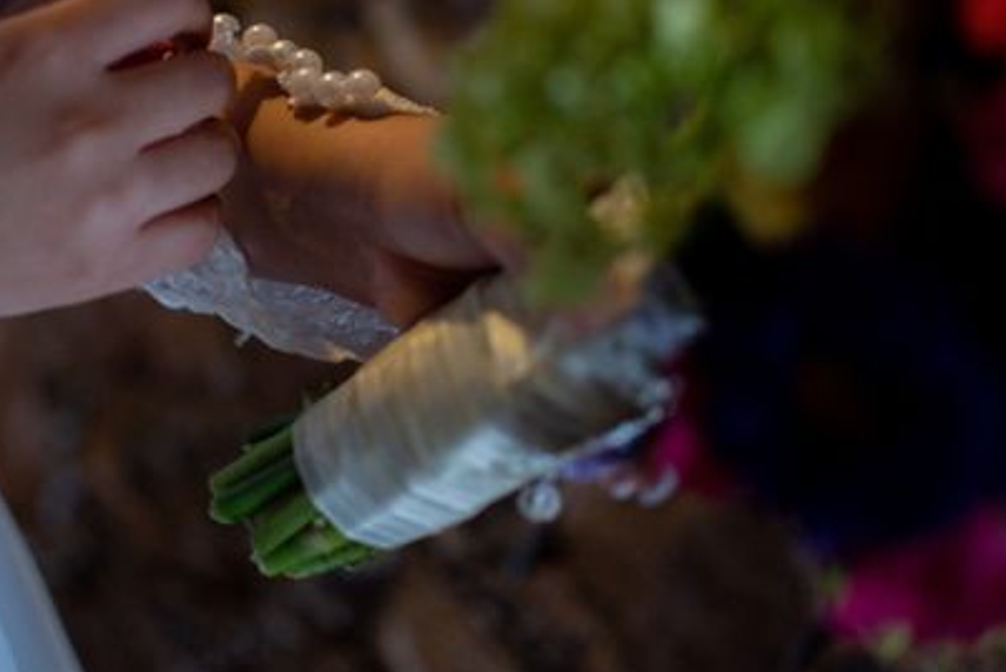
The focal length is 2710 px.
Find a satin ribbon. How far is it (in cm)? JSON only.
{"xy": [486, 406], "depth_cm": 62.9}
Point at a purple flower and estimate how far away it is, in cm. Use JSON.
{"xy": [848, 391], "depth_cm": 51.7}
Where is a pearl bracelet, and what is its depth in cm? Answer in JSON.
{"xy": [308, 74], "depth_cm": 77.6}
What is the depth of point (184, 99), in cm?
70.2
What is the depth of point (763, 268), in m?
0.538
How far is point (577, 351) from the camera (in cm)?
60.9
